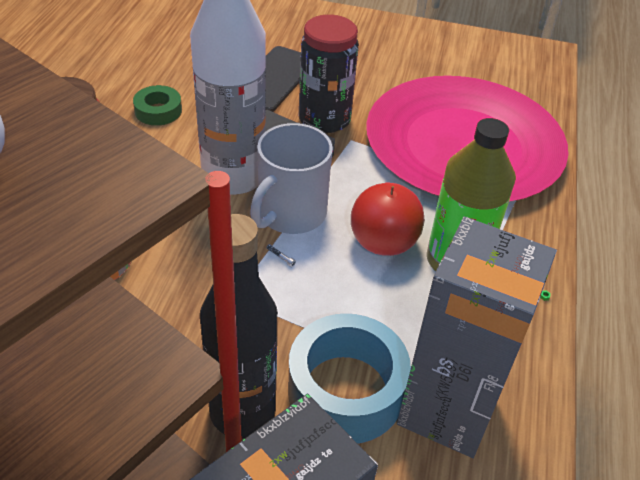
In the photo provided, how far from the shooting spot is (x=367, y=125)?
3.091ft

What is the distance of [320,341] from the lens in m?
0.687

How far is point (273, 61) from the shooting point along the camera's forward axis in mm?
1050

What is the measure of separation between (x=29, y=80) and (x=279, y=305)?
39.6cm

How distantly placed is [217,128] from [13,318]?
52.1 centimetres

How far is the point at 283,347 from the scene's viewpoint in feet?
2.387

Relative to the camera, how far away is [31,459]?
17.40 inches

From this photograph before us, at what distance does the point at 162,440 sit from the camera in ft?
1.531

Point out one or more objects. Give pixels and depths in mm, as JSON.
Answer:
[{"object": "jar", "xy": [328, 72], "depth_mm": 886}]

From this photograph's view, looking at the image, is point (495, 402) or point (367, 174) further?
point (367, 174)

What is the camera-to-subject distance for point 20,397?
470 mm

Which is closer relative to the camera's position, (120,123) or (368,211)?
(120,123)

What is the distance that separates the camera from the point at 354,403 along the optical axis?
0.633 metres

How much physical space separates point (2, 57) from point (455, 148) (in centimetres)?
62.2

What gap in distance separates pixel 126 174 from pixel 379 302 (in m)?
0.442

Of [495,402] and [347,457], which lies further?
[495,402]

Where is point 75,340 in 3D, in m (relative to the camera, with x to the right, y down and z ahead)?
(-0.163, 0.067, 0.501)

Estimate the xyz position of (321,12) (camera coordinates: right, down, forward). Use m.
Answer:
(0.002, -0.352, 1.164)
